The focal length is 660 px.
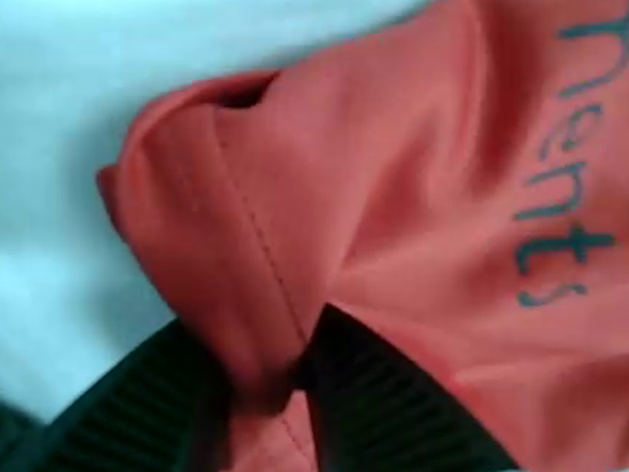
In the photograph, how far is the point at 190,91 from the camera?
0.10 m

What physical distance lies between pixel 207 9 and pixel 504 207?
66 mm

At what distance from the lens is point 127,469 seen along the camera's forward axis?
0.08m

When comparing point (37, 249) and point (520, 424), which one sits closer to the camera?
point (37, 249)

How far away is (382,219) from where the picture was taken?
0.394ft

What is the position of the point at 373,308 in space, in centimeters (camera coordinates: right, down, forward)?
(1.2, 1.5, 13.8)

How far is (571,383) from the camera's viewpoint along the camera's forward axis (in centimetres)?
17.7

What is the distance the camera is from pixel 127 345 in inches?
5.81

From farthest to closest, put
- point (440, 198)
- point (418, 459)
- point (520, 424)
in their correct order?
point (520, 424), point (440, 198), point (418, 459)

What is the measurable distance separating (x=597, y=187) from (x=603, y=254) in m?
0.02

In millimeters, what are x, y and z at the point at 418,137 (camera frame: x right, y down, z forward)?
(17, -16, 110)

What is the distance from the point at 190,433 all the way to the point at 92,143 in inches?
1.94

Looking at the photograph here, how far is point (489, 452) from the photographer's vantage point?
3.46 inches

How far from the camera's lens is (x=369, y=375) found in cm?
10.4

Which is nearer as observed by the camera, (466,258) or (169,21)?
(169,21)

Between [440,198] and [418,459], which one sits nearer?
[418,459]

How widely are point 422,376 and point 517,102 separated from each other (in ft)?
0.16

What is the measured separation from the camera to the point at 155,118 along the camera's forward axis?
103 millimetres

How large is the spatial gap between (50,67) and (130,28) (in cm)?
1.4

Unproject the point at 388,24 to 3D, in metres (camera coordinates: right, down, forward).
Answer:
(0.011, -0.033, 0.101)

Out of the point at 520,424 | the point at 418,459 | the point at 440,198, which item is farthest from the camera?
the point at 520,424

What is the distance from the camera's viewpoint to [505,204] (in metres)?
0.12

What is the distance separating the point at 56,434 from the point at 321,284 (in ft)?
0.16
